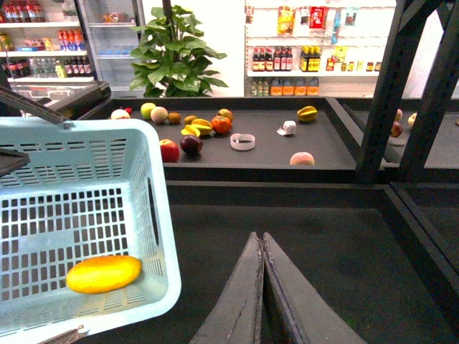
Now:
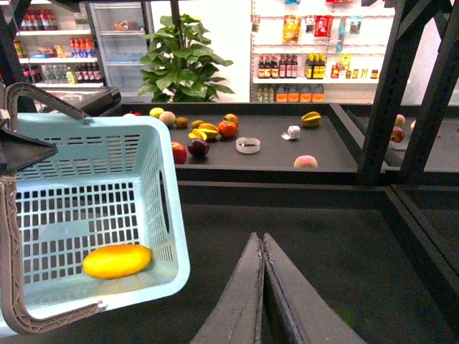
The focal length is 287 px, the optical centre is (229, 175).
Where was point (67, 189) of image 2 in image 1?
[49, 197]
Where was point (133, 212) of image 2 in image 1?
[121, 220]
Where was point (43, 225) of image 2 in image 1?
[23, 236]
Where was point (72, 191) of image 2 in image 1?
[55, 199]
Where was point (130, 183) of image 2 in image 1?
[118, 189]
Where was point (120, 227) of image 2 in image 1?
[108, 236]
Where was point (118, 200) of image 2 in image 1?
[106, 207]
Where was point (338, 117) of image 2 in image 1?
[335, 112]
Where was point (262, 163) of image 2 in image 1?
[258, 160]
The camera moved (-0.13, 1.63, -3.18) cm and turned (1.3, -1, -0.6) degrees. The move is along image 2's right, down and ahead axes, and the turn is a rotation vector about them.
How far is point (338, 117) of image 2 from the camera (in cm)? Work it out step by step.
Same point in image 1: (335, 112)
Lens distortion: small
Without the rotation = (335, 112) rotated by (-1.3, 1, 0.6) degrees = (341, 120)
Disparity in x = 341 - 338 = 3 px, too small to triangulate
Depth by eye ≈ 133.8 cm
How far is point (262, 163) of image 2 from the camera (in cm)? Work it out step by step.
Same point in image 1: (258, 160)
Lens distortion: small
Without the rotation = (258, 160) rotated by (-1.3, 1, 0.6) degrees = (263, 167)
Disparity in y = 167 - 163 = 4 px, too small to triangulate
Depth by eye ≈ 110.4 cm
